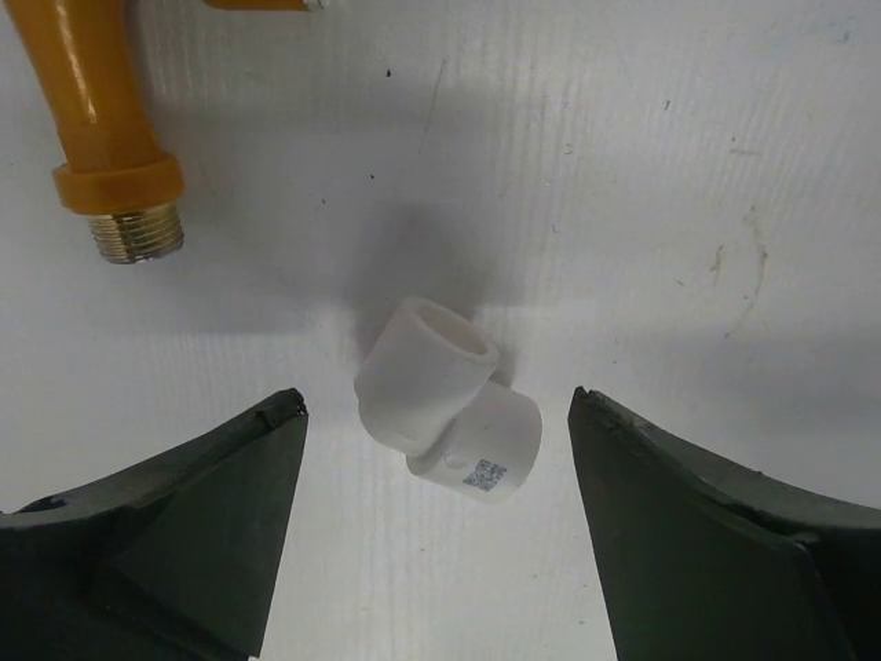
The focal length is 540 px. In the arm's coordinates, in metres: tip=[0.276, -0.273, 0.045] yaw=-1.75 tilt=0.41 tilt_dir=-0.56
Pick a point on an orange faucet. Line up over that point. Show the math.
Orange faucet: pixel (117, 179)
Where the gripper would land: (437, 399)
Error right in the image ≈ -0.070 m
Error up in the image ≈ 0.061 m
Image right, in the arm's axes = (cos(yaw), sin(yaw)) = (cos(-1.75), sin(-1.75)) = (-0.178, -0.984)
Image up, in the arm's axes = (-sin(yaw), cos(yaw)) = (0.984, -0.178)
Move = error right · image right + error up · image up = -0.070 · (-0.178, -0.984) + 0.061 · (0.984, -0.178) = (0.072, 0.058) m
New position = tip + move = (0.276, -0.273) + (0.072, 0.058) = (0.348, -0.215) m
Distance to move = √(0.072² + 0.058²) = 0.092 m
Lined up before the move (within 0.02 m)? 0.092 ≥ 0.02, so no
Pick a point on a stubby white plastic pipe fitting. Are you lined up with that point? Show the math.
Stubby white plastic pipe fitting: pixel (465, 433)
Where the gripper would land: (437, 399)
Error right in the image ≈ 0.008 m
Error up in the image ≈ -0.012 m
Image right, in the arm's axes = (cos(yaw), sin(yaw)) = (cos(-1.75), sin(-1.75)) = (-0.178, -0.984)
Image up, in the arm's axes = (-sin(yaw), cos(yaw)) = (0.984, -0.178)
Move = error right · image right + error up · image up = 0.008 · (-0.178, -0.984) + (-0.012) · (0.984, -0.178) = (-0.013, -0.006) m
New position = tip + move = (0.276, -0.273) + (-0.013, -0.006) = (0.263, -0.279) m
Distance to move = √((-0.013)² + (-0.006)²) = 0.014 m
Lined up (within 0.02 m)? 0.014 < 0.02, so yes
